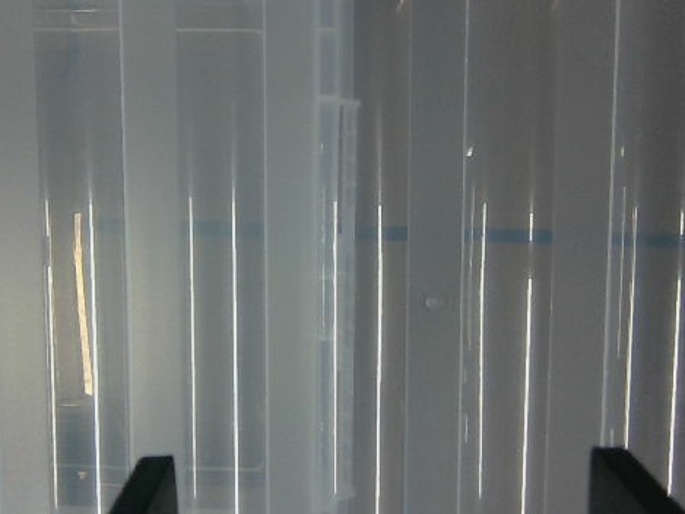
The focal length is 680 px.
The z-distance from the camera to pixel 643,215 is 18.5 inches.
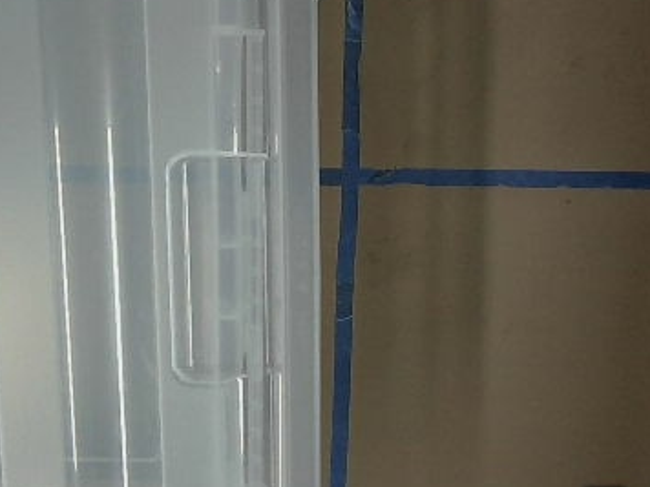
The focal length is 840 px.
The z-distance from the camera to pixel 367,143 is 18.9 inches.
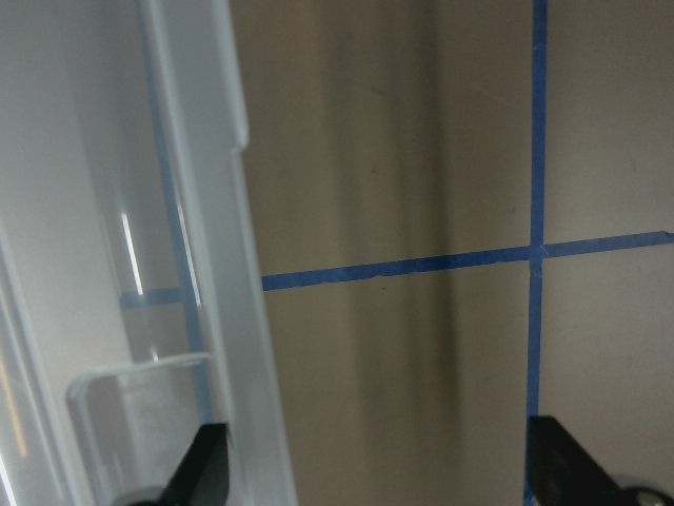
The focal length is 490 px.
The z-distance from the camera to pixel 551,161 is 13.0 inches.
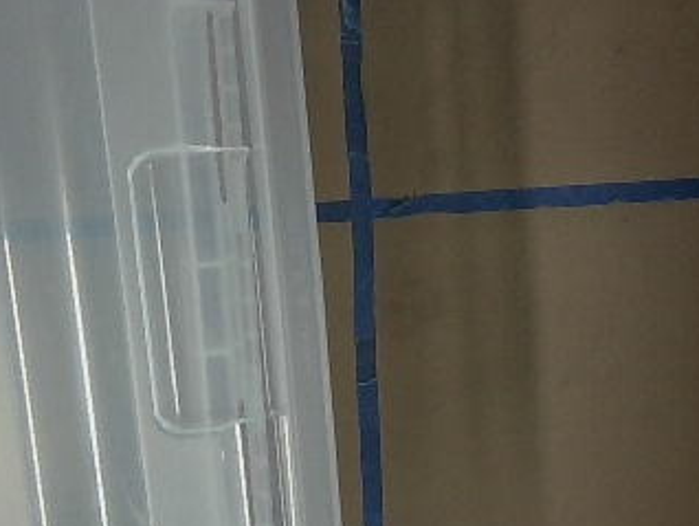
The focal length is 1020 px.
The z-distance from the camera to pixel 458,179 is 19.2 inches.
